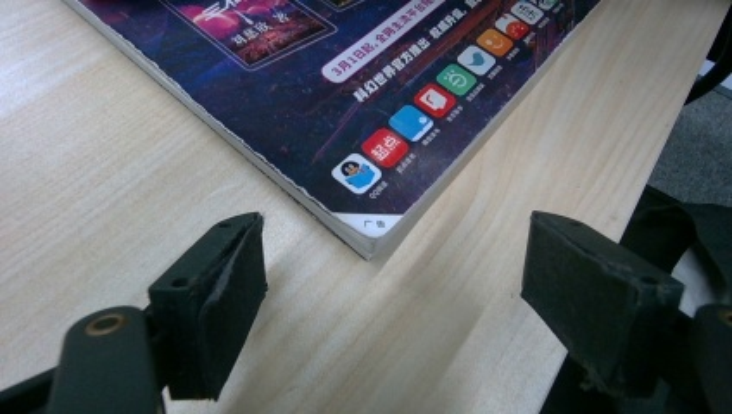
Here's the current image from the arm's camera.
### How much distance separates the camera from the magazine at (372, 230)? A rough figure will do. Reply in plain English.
4 inches from the camera.

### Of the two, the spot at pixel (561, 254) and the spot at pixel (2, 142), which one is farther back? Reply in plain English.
The more distant is the spot at pixel (2, 142).

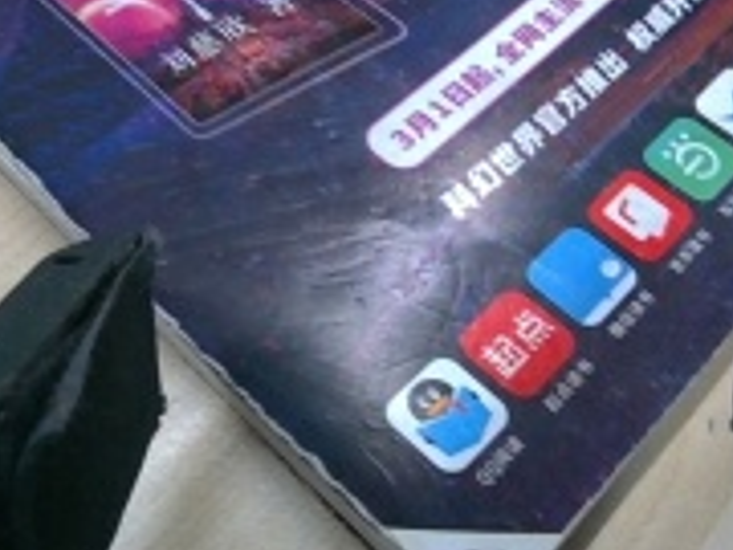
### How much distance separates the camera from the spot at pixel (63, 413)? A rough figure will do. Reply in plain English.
3 inches from the camera.

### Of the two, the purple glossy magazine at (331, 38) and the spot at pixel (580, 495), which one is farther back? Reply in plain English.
The more distant is the purple glossy magazine at (331, 38).

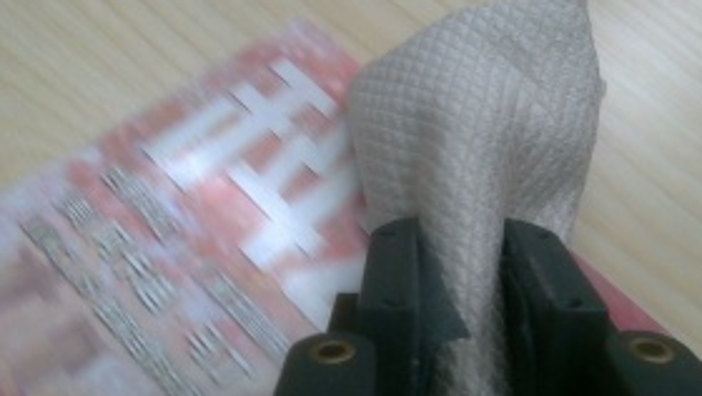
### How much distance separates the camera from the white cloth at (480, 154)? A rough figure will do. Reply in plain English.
4 inches from the camera.

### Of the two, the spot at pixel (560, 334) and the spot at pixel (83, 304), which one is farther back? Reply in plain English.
The more distant is the spot at pixel (83, 304).

